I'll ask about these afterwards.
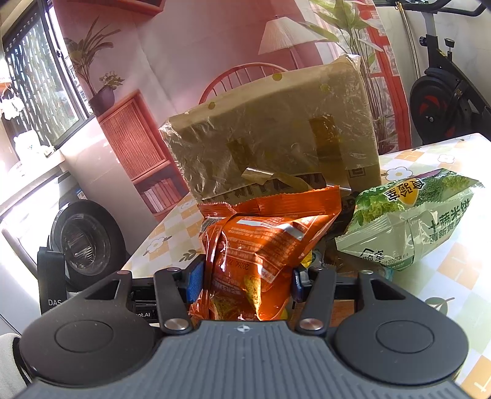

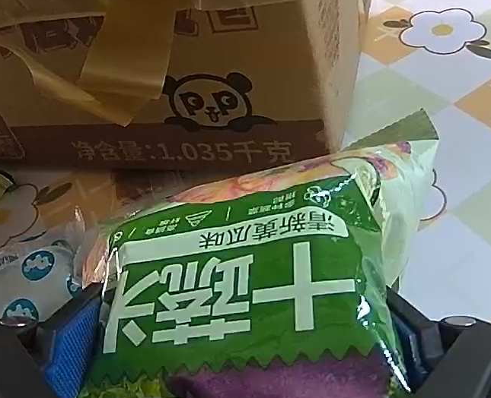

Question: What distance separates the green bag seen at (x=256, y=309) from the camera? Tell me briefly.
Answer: Roughly 10.4 centimeters.

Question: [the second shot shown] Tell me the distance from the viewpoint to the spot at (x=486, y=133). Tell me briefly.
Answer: About 26.9 centimeters.

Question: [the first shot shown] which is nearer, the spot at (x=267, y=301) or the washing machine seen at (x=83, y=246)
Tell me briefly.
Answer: The spot at (x=267, y=301) is in front.

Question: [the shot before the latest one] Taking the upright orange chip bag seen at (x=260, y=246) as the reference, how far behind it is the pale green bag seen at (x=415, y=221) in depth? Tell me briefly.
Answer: Roughly 4.7 centimeters.

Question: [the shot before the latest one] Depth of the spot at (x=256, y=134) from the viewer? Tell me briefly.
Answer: I'd estimate 27.8 centimeters.

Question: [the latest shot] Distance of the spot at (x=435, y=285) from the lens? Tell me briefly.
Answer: Depth: 22.1 centimeters.

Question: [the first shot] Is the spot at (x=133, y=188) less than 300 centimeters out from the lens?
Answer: Yes

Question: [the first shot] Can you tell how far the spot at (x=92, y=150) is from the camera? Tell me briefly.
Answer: About 105.7 centimeters from the camera.

